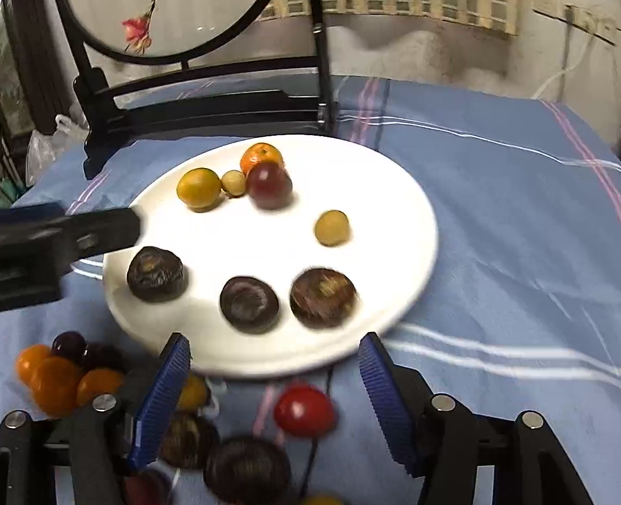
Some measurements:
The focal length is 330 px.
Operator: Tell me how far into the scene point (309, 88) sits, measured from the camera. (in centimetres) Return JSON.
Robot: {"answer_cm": 48.2}
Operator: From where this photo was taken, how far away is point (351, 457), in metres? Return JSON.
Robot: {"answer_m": 0.148}
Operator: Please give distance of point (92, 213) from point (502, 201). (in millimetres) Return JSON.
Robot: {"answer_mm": 327}
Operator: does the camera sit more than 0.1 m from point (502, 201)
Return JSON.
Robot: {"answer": true}
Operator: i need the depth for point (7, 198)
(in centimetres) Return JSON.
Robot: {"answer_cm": 146.8}
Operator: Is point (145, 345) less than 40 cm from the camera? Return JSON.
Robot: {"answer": true}
